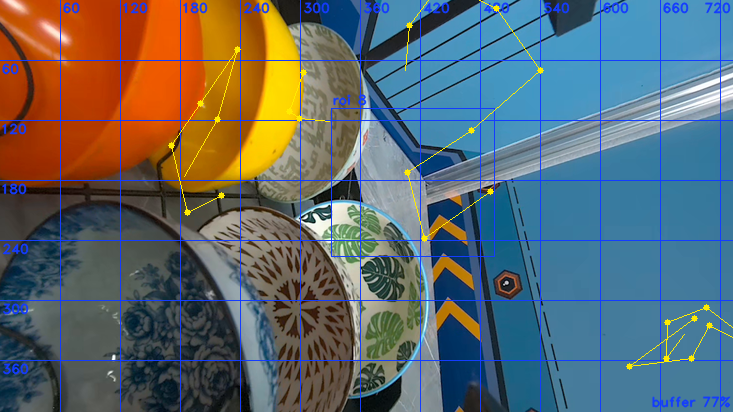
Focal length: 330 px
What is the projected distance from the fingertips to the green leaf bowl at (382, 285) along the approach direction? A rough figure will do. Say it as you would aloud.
Fifteen centimetres.
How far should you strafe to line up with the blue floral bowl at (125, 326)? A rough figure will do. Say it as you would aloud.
Left ten centimetres.
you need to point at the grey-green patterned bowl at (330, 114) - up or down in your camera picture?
Up.
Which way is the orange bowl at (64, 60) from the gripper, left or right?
Left.
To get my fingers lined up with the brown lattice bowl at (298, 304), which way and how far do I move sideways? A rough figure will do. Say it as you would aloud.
Left four centimetres.
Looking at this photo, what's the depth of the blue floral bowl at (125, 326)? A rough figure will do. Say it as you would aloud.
Fifteen centimetres.
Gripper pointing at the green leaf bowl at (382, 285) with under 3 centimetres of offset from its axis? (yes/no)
No.
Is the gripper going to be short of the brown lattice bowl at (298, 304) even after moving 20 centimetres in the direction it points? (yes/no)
No.
